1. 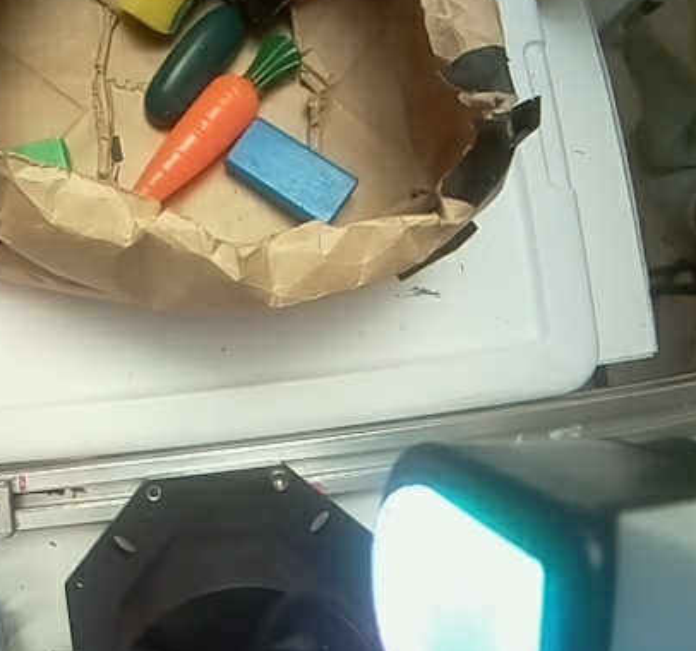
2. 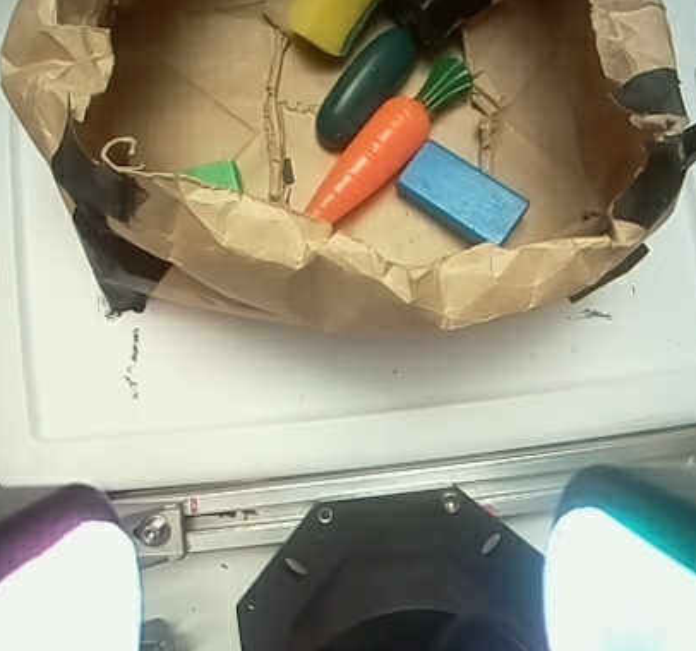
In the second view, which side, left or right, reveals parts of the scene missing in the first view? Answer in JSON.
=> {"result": "left"}
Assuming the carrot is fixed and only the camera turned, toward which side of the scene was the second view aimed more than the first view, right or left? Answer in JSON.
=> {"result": "left"}
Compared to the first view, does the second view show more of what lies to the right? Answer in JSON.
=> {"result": "no"}
